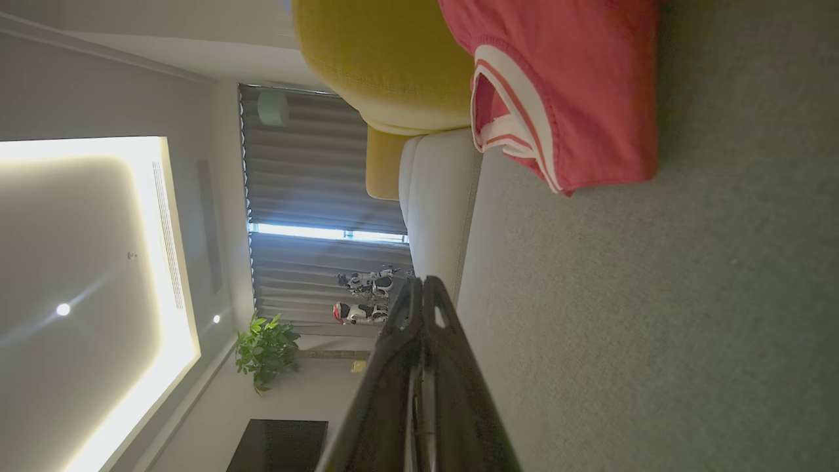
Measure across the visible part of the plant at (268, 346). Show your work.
True size ≈ 73.6 cm
Endpoints: (237, 369), (292, 330)
Size in pixels = √((292 − 237)² + (369 − 330)²) = 67 px
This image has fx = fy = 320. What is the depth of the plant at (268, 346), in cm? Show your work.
Distance = focal length × true size / size in pixels = 320 × 73.6 / 67 = 351.5 cm
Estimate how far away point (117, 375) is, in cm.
254.0
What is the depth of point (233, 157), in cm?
352.0
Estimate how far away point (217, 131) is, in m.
3.42
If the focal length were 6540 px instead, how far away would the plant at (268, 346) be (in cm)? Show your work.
Distance = focal length × true size / size in pixels = 6540 × 73.6 / 67 = 7184.2 cm
